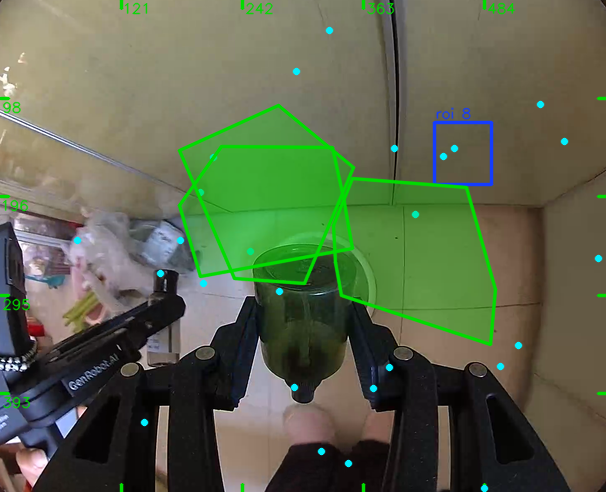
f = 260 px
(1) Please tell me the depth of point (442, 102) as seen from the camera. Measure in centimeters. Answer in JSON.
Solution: {"estimate_cm": 18}
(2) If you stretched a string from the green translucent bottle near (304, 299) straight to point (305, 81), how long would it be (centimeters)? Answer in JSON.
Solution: {"estimate_cm": 17}
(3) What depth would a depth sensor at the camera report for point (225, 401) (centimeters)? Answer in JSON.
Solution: {"estimate_cm": 7}
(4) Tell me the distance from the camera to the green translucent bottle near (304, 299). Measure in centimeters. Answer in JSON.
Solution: {"estimate_cm": 10}
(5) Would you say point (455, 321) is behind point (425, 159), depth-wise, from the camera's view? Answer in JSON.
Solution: {"estimate": true}
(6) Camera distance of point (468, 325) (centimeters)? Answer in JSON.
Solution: {"estimate_cm": 42}
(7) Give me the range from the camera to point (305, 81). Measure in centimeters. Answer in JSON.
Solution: {"estimate_cm": 18}
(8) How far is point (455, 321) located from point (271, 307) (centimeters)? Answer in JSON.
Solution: {"estimate_cm": 48}
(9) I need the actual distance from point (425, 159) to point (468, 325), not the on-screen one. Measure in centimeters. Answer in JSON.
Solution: {"estimate_cm": 35}
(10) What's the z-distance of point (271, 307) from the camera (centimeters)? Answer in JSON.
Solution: {"estimate_cm": 10}
